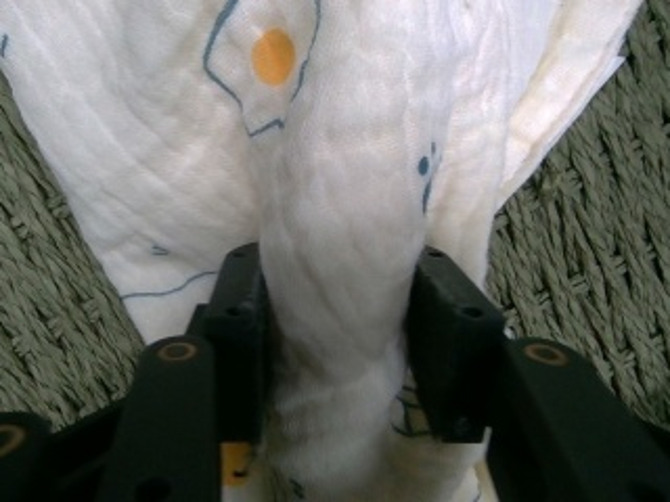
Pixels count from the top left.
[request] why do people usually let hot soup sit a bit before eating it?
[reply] So it cools down enough not to burn their mouth.
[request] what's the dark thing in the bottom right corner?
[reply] one of the gripper's fingers
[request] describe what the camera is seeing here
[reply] A black two-jaw gripper is pinching a bunched-up piece of pale fabric with blue line drawings and orange spots, over a grey-green woven surface.
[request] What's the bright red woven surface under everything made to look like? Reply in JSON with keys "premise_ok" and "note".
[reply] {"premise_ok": false, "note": "The woven surface is grey-green, not bright red."}
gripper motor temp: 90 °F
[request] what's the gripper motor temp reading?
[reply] 90 °F
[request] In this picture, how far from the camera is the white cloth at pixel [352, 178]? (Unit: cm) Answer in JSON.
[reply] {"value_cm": 7.6}
